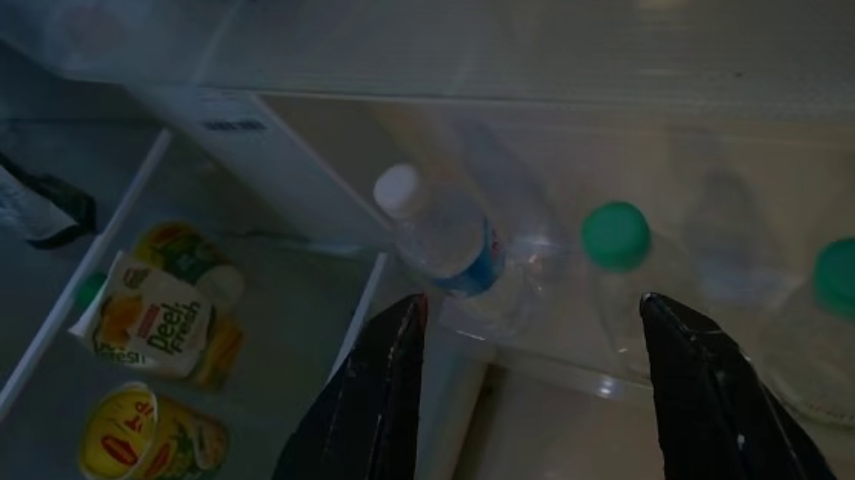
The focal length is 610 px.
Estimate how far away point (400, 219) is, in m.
0.36
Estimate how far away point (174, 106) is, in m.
0.49
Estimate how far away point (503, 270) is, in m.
0.44
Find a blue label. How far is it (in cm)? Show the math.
Location: (480, 276)
Opposite edges: (454, 293), (499, 241)
Size in pixels = sqrt((499 - 454)^2 + (293 - 241)^2) = 69 px
True size: about 4.7 cm
Depth = focal length * true size / size in pixels = 610 * 4.7 / 69 = 41.6 cm
